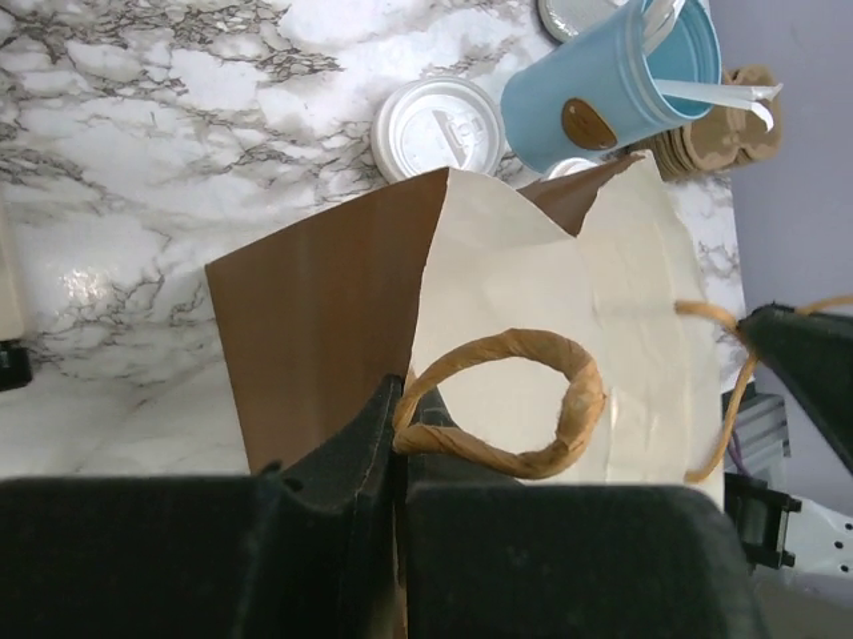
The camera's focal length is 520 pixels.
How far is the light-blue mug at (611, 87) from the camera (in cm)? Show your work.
True size ≈ 9.4 cm
Edge pixels: (590, 30), (632, 141)
Apparent size = √((632 - 590)² + (141 - 30)²) = 119 px
Depth = focal length × true size / apparent size = 520 × 9.4 / 119 = 41.1 cm
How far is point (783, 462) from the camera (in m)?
0.76
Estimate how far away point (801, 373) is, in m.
0.20
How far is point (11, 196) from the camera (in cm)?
30.6
